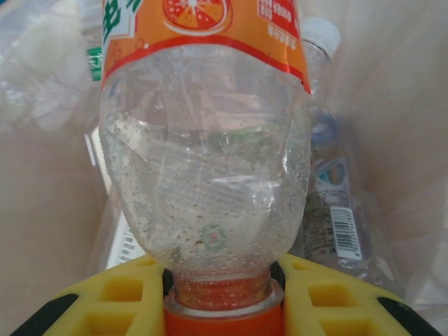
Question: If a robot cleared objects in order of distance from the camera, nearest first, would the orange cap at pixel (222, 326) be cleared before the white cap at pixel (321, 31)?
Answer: yes

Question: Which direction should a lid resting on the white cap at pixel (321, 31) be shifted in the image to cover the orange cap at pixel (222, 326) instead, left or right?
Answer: left

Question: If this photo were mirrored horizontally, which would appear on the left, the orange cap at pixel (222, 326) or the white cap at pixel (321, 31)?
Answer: the white cap

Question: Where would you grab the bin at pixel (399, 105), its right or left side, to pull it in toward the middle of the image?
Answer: left

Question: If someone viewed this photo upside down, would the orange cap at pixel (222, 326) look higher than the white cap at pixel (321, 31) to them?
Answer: yes

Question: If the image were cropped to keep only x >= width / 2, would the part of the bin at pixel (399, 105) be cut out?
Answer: no

